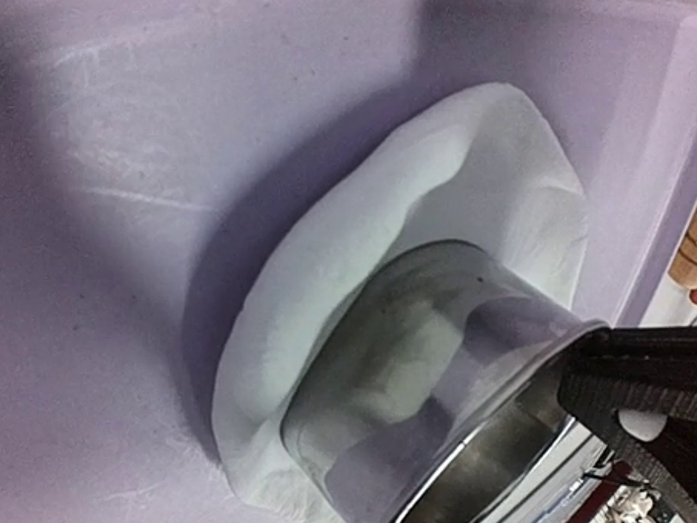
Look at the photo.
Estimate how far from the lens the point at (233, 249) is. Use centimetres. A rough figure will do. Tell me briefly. 8 cm or so.
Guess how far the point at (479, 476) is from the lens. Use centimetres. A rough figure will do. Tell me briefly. About 13 cm.
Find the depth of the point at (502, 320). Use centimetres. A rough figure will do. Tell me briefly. Roughly 9 cm from the viewpoint.
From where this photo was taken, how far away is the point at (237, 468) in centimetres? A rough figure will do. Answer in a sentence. I'd say 9 cm.
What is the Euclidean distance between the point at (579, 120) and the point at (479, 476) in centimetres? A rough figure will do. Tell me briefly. About 9 cm.
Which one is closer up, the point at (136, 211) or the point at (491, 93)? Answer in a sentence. The point at (136, 211) is in front.
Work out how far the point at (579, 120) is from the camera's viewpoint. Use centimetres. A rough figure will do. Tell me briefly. About 12 cm.
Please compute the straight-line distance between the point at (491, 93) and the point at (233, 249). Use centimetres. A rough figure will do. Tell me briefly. Roughly 5 cm.
